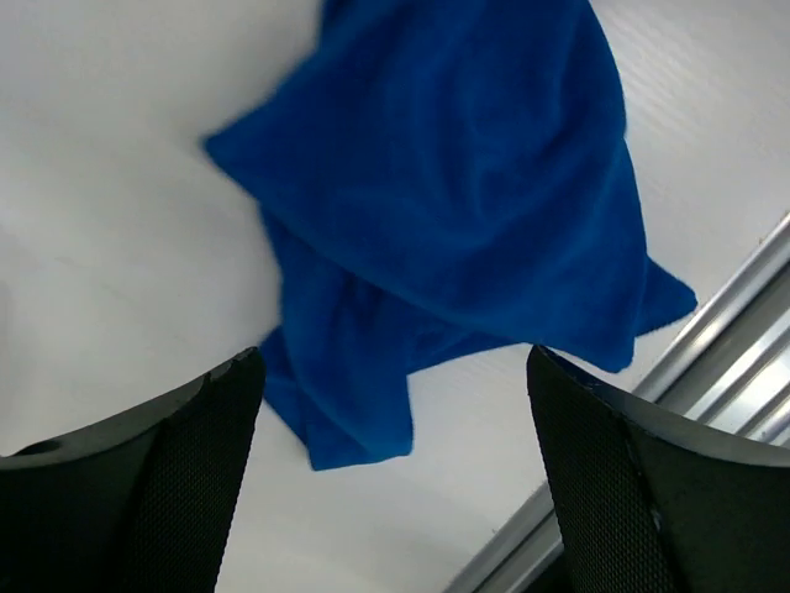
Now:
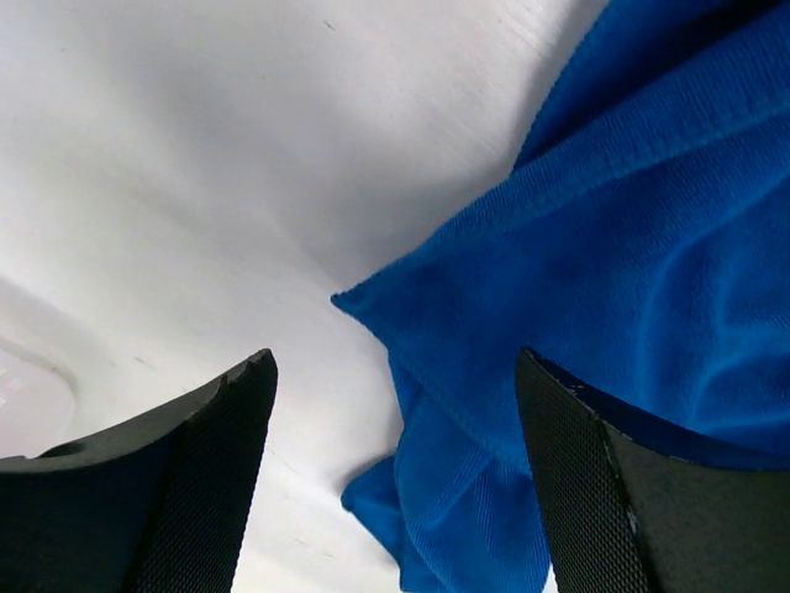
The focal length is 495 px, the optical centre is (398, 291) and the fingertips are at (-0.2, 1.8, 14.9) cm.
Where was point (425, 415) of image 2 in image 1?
[292, 254]
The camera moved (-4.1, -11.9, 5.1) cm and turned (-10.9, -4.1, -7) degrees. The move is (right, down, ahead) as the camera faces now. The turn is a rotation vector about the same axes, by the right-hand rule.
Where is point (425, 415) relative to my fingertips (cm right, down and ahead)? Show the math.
In image 1: (292, 254)
Lens distortion: small
With the camera's turn undone = (292, 254) rotated by (10.9, 4.1, 7) degrees = (337, 147)
Disparity in y = 147 - 415 = -268 px
Pixels from centre = 147 - 291 = -144 px
Depth = (focal length * move down - pixels from centre * move ahead) / disparity = (495 * (-11.9) - (-144) * 5.1) / (-268) = (-5890.5 - (-734.4)) / (-268) = -5156.1 / (-268) = 19.2 cm
Right of the camera = (x - centre x) * depth / focal length = (425 - 398) * 19.2 / 495 = 1.0 cm
Down from the camera = (y - centre y) * depth / focal length = (415 - 291) * 19.2 / 495 = 4.8 cm
From the fingertips = (right, down, depth) - fingertips = (1.0, 4.8, 19.2) - (-0.2, 1.8, 14.9) = (1.2, 3.0, 4.3) cm
Between the fingers? no
